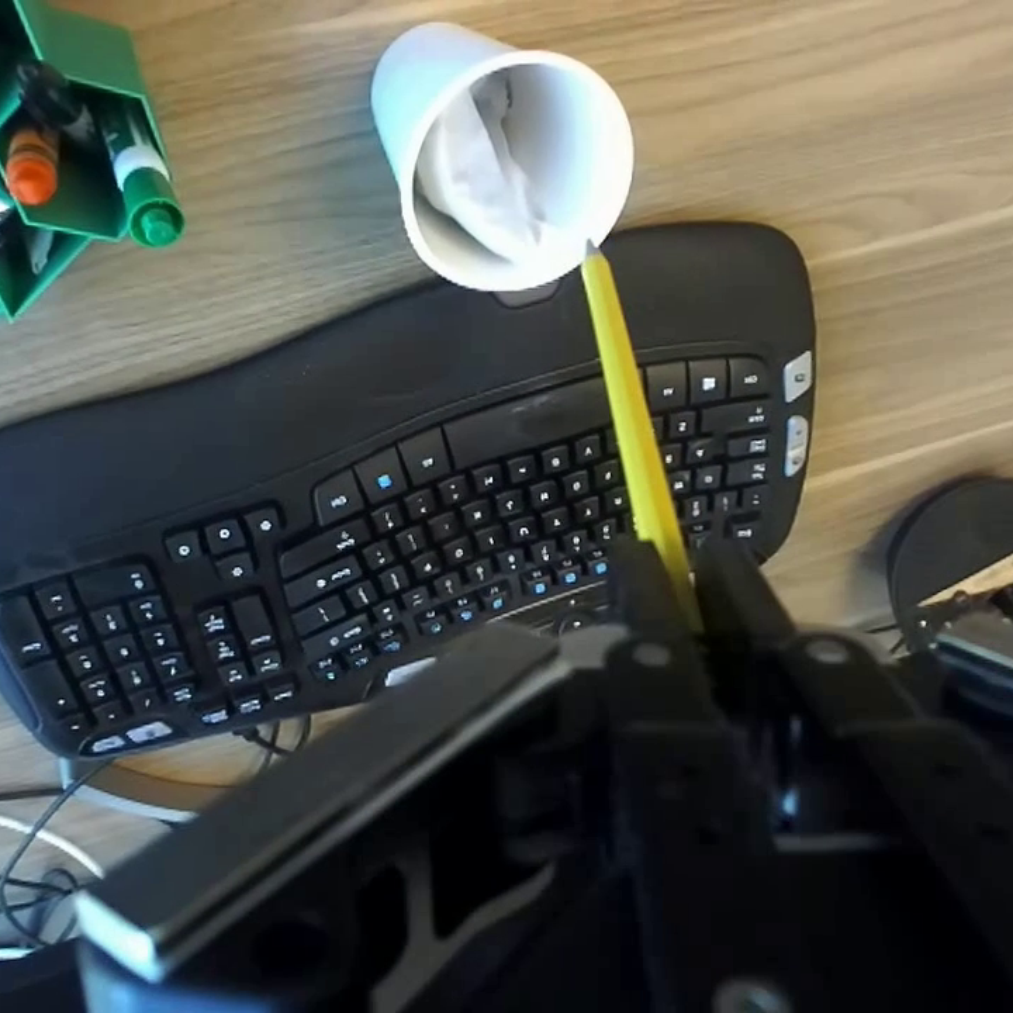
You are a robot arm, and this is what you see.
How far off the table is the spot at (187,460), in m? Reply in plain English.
It's 0.025 m up.
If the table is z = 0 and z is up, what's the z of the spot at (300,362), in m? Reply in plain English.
It's 0.015 m up.
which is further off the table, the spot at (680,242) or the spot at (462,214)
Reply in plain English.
The spot at (462,214) is higher.
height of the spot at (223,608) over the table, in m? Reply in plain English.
It's 0.047 m up.
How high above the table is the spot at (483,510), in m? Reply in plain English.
Its height is 0.051 m.
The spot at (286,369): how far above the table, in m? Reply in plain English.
It's 0.015 m up.
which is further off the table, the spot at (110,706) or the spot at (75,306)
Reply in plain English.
The spot at (110,706) is higher.
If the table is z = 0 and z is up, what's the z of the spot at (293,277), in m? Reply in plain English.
Its height is 0.000 m.
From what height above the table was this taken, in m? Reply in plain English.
The camera is at 0.455 m.
